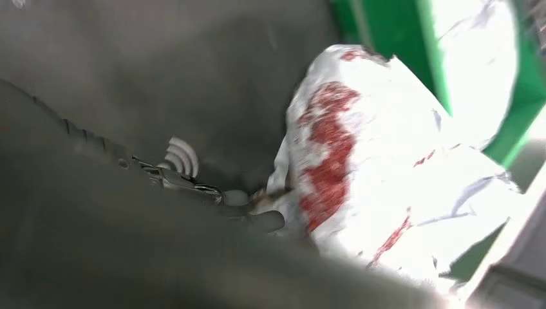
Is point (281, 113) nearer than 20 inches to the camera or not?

Yes.

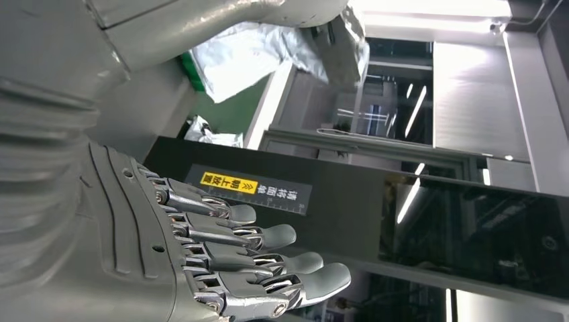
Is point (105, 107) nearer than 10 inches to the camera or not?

No.

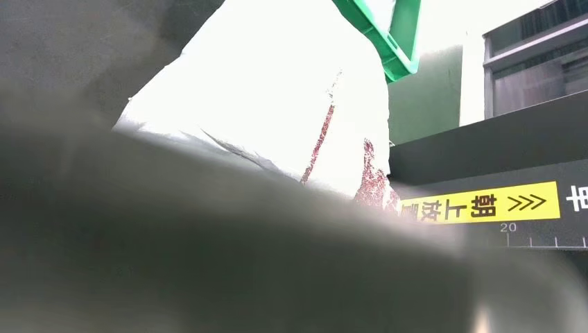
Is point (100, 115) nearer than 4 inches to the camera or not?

No.

